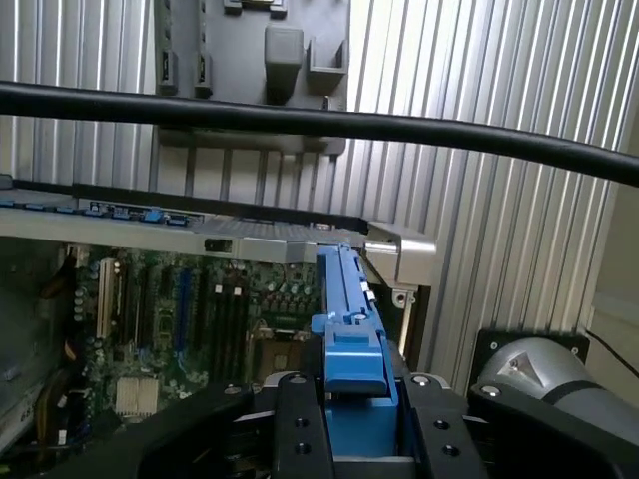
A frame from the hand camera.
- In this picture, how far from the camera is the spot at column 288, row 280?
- approximately 45.4 centimeters
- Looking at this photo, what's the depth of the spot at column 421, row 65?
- approximately 45.0 centimeters
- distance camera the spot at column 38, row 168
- approximately 41.4 centimeters
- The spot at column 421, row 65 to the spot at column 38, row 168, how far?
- approximately 43.8 centimeters
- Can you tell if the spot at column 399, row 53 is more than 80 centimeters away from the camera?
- nope
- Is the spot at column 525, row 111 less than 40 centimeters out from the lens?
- nope
